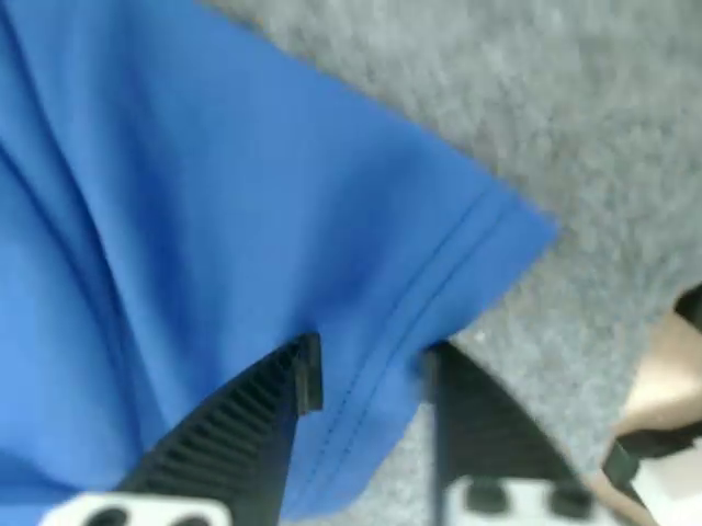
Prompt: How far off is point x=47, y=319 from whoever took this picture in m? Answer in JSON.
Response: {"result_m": 0.115}

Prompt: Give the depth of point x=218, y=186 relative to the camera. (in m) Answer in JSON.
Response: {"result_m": 0.108}

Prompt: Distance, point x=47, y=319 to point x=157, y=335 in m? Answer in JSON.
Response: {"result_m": 0.025}

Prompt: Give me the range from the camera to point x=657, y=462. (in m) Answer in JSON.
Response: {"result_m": 0.141}

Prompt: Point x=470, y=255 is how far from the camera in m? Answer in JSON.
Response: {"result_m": 0.111}

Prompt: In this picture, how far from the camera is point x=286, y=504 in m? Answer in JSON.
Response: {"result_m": 0.139}

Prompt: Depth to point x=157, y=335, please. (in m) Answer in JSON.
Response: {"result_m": 0.119}

